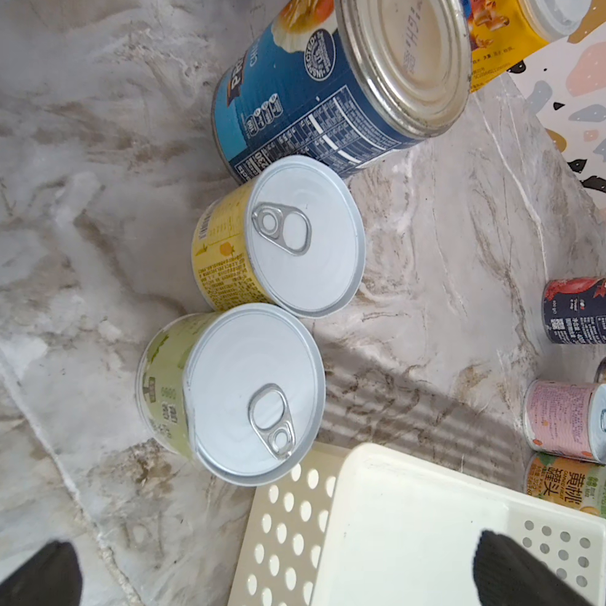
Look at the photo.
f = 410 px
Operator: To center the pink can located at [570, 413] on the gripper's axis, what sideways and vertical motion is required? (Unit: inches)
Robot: 11.5 inches to the right; 6.8 inches down
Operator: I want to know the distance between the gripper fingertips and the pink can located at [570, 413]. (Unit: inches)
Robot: 17.0 inches
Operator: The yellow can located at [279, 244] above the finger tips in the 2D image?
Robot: yes
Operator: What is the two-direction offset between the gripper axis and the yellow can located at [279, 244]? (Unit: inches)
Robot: 0.0 inches to the right; 1.3 inches up
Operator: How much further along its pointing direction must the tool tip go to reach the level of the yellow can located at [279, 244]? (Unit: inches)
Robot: 4.9 inches
